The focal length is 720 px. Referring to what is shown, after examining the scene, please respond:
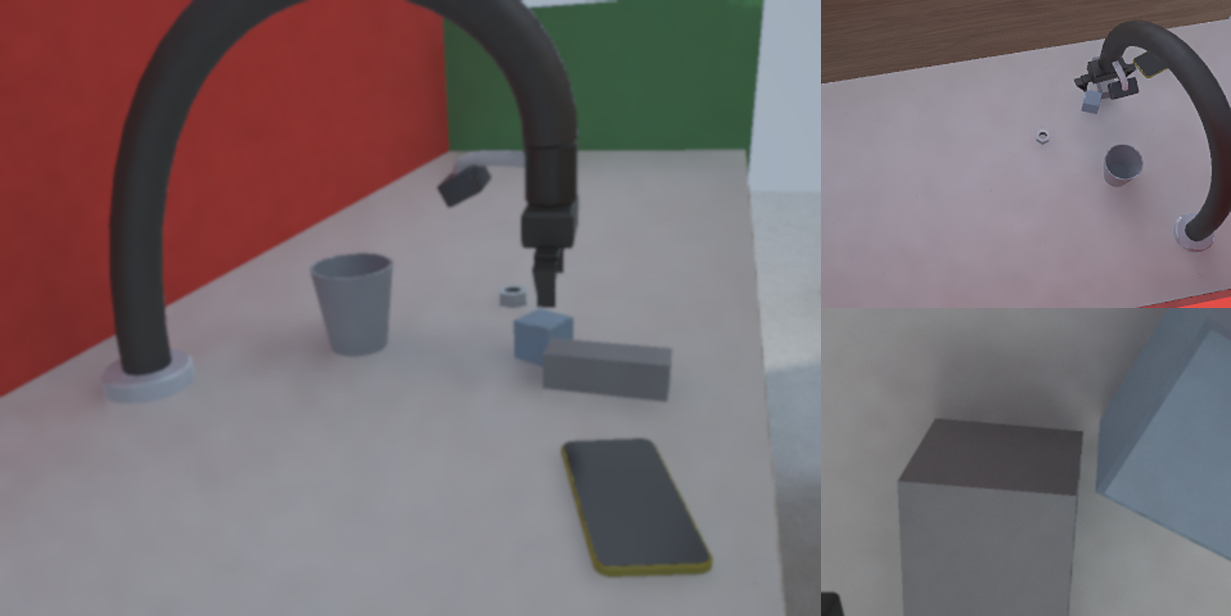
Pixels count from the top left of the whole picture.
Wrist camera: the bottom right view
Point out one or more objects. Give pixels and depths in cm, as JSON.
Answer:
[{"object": "cube", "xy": [1230, 429], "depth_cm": 13.7}, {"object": "block", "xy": [987, 608], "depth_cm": 17.1}]

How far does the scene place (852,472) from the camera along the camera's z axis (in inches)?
7.89

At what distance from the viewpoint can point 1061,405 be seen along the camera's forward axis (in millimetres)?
185

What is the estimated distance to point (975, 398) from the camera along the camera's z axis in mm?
187

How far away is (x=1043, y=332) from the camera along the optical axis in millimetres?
177

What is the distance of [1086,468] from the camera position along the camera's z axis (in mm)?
192
